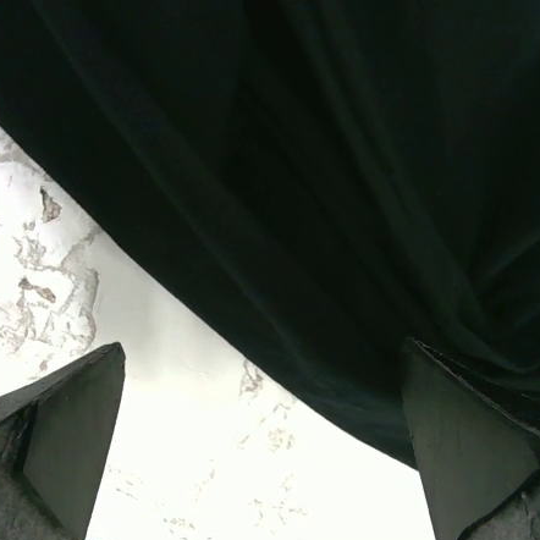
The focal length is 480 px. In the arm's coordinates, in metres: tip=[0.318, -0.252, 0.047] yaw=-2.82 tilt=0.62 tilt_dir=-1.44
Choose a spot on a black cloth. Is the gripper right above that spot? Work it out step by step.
Black cloth: pixel (348, 177)
Where the gripper would land: (250, 325)
Error right in the picture ≈ 0.035 m
Error up in the picture ≈ 0.052 m
Picture right, in the arm's axes = (cos(yaw), sin(yaw)) = (cos(-2.82), sin(-2.82)) = (-0.949, -0.316)
Picture up, in the arm's axes = (-sin(yaw), cos(yaw)) = (0.316, -0.949)
Move = error right × picture right + error up × picture up = 0.035 × (-0.949, -0.316) + 0.052 × (0.316, -0.949) = (-0.017, -0.060) m
Goal = tip + move = (0.318, -0.252) + (-0.017, -0.060) = (0.301, -0.312) m
Distance to move = √((-0.017)² + (-0.060)²) = 0.062 m
Lined up (within 0.02 m)? 0.062 ≥ 0.02, so no
